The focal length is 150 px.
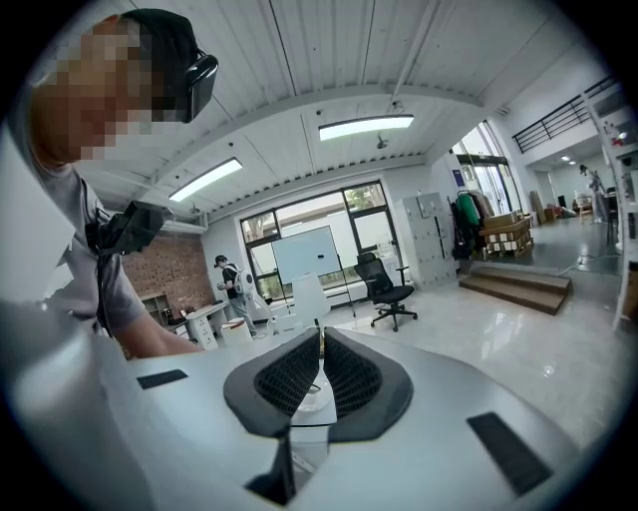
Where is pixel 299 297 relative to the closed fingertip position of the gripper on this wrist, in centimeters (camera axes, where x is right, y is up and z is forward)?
(-9.5, -14.8, 54.8)

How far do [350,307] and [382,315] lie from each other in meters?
1.011

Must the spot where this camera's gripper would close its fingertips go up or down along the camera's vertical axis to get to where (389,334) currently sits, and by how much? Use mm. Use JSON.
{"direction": "down", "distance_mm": 1052}

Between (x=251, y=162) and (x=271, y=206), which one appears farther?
(x=271, y=206)

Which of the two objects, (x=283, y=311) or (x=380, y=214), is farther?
(x=380, y=214)

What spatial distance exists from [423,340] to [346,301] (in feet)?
5.755

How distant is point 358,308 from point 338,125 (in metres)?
2.994

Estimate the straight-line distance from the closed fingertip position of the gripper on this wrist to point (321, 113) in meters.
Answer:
2.248

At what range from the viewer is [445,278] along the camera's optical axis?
260.6cm

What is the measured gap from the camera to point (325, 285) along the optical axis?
3.450 m

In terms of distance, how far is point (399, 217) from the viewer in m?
2.926

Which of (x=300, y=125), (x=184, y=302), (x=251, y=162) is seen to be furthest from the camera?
(x=184, y=302)

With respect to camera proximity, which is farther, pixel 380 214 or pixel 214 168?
pixel 380 214

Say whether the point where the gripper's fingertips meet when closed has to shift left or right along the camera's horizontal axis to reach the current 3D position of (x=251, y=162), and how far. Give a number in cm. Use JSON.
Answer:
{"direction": "left", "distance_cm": 110.7}

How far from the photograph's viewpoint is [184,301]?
238.0 centimetres

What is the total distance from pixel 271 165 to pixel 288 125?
875 millimetres

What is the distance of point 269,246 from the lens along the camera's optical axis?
11.750 ft

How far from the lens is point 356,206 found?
3.379 meters

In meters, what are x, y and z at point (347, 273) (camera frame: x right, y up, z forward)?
(0.579, -0.485, 3.427)

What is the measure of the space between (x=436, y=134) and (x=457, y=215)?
1731 mm

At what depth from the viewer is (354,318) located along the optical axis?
250.9 cm

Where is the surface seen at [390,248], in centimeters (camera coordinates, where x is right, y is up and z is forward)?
(130.5, 9.5, 275.0)

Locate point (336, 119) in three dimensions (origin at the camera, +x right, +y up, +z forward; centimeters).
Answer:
(18.8, 178.6, 161.9)

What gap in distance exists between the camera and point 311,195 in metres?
3.387

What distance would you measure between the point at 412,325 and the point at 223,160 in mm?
3561

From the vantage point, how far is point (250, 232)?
11.655 ft

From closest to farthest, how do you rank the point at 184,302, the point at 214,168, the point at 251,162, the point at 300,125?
the point at 214,168
the point at 300,125
the point at 251,162
the point at 184,302
